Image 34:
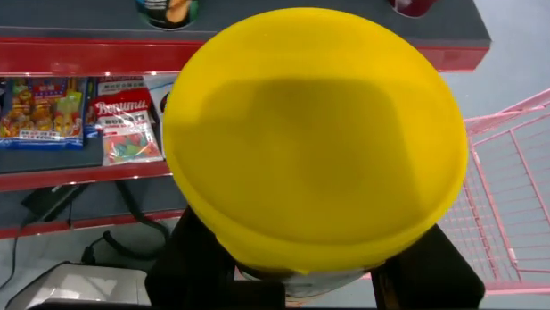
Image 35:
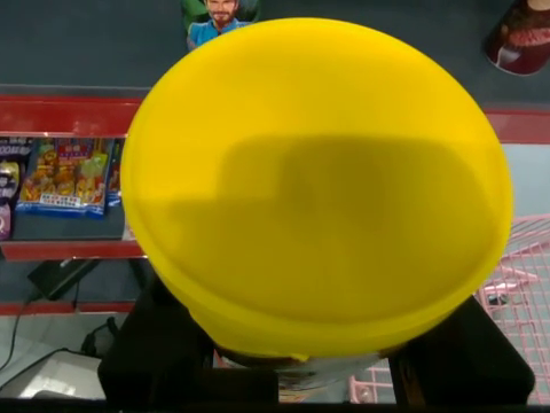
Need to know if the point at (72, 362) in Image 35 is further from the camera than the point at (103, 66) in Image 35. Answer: Yes
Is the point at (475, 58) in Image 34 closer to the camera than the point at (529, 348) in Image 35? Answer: Yes
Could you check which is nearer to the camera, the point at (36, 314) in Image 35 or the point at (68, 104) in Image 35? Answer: The point at (68, 104) in Image 35
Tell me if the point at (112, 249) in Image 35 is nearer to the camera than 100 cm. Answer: Yes
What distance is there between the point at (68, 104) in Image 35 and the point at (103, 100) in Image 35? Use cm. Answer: 3.3 cm
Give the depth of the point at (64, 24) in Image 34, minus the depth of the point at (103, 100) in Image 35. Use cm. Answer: -5.0 cm
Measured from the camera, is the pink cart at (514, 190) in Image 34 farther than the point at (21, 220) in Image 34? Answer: Yes
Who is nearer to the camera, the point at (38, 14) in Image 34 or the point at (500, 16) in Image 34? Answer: The point at (38, 14) in Image 34
